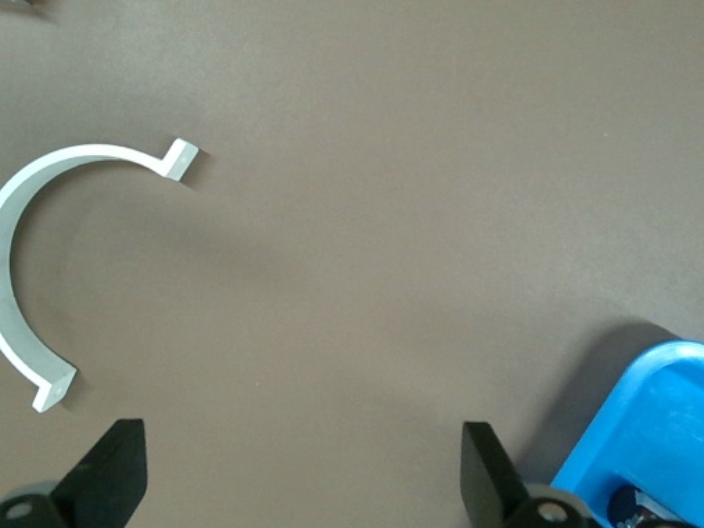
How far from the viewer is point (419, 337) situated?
13.91 inches

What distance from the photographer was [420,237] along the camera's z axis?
0.345 meters

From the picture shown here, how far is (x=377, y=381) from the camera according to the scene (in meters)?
0.358

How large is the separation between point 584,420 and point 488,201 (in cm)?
15.8

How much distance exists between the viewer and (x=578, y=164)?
0.336 metres

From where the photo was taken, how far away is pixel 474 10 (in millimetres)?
326

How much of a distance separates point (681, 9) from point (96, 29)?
36.3cm

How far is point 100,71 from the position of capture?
1.105 ft

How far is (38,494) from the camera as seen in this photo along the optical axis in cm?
11.1

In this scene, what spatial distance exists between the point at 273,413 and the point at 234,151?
175mm

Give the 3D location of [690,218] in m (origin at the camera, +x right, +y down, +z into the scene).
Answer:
(0.212, -0.029, 0.338)

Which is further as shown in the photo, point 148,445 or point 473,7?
point 148,445

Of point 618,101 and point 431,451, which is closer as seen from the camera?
point 618,101

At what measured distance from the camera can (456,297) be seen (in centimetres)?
34.9

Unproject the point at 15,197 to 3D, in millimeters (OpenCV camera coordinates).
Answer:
(-213, -42, 331)

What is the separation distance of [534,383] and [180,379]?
0.234 m

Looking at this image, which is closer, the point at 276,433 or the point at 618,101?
the point at 618,101

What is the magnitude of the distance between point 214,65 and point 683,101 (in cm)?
29.2

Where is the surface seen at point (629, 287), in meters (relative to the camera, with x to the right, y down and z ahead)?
(0.176, 0.015, 0.345)

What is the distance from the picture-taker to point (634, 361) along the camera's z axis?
12.61 inches

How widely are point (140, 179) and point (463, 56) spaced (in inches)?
8.67
